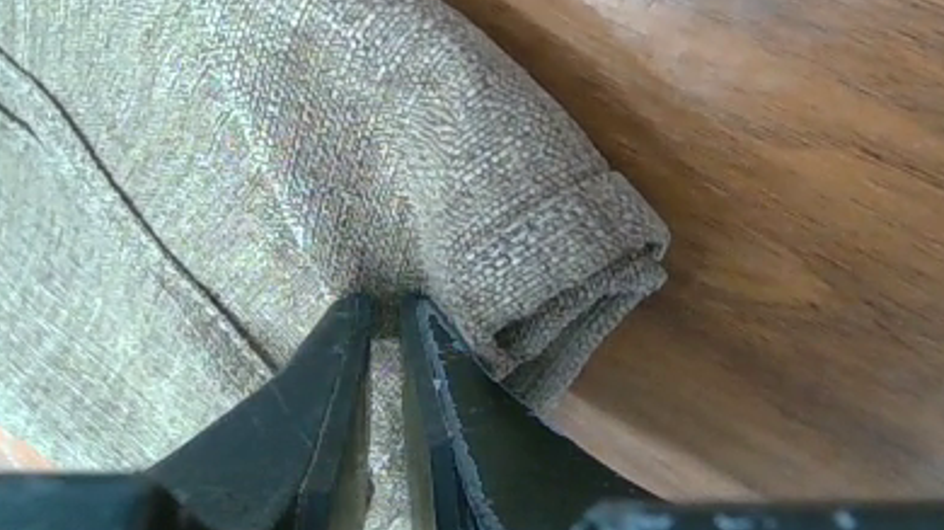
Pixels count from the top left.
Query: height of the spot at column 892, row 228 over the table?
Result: approximately 0.0 cm
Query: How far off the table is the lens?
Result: approximately 10.2 cm
